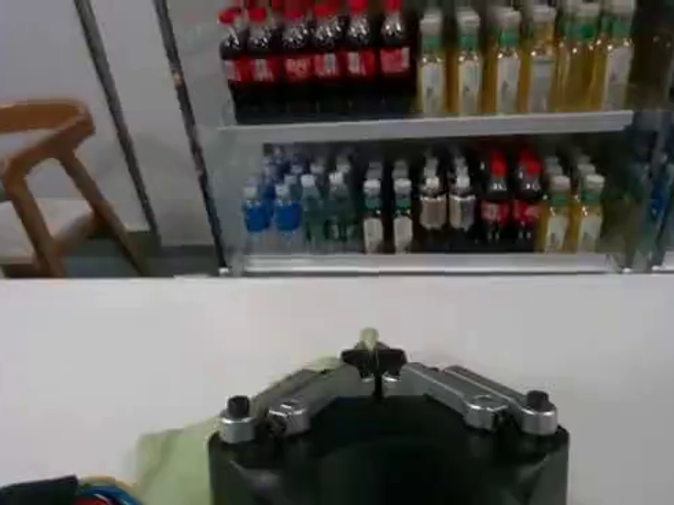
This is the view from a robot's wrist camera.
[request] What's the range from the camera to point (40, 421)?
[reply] 0.25 meters
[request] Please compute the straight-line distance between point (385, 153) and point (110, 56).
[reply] 1.08 meters
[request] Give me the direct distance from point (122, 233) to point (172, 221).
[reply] 0.52 meters
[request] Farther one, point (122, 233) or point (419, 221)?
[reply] Point (122, 233)
